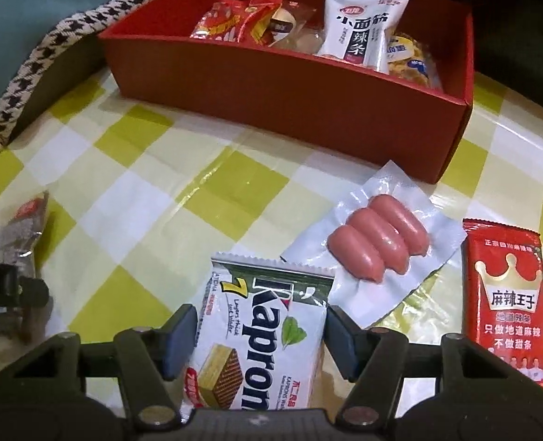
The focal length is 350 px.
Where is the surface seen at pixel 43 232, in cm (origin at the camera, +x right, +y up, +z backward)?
(-17.4, -0.8, -22.5)

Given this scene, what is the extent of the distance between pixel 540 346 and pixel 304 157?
0.643 ft

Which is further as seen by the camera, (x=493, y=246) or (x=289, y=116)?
(x=289, y=116)

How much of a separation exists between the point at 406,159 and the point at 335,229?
6.9 cm

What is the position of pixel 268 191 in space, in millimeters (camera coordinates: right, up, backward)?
(-2, 19, -224)

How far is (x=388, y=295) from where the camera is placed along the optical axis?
174 mm

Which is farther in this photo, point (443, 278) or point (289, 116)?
point (289, 116)

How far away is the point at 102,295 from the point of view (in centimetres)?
19.7

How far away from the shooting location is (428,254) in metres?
0.183

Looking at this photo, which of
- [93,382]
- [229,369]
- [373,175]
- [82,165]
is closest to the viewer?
[229,369]

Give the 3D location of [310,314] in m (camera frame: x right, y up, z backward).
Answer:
(0.016, -0.038, -0.136)

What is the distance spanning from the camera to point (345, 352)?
0.346 feet

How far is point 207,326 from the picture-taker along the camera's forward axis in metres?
0.135

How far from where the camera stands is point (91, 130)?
0.276m

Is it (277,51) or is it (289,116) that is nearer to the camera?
(277,51)

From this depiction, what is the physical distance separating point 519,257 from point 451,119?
0.093 m

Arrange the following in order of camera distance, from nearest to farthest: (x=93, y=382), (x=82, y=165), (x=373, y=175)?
(x=93, y=382), (x=373, y=175), (x=82, y=165)

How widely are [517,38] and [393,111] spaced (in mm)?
196

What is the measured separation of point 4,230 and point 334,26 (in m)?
0.302

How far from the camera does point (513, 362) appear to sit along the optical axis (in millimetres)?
142

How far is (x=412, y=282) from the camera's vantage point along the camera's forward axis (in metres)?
0.177

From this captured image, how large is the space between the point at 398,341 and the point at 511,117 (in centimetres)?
27.3

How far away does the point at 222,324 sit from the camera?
0.444ft
